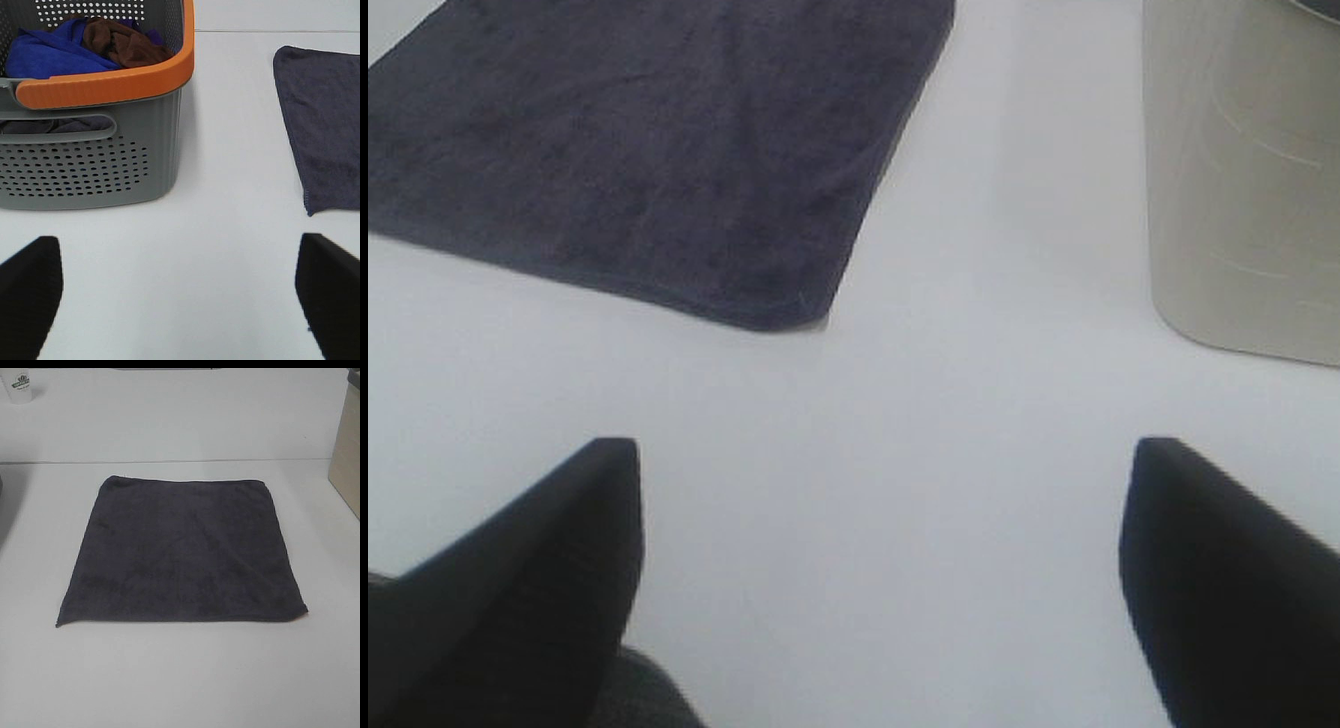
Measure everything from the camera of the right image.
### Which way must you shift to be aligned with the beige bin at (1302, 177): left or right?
right

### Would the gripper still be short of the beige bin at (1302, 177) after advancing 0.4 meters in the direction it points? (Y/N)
N

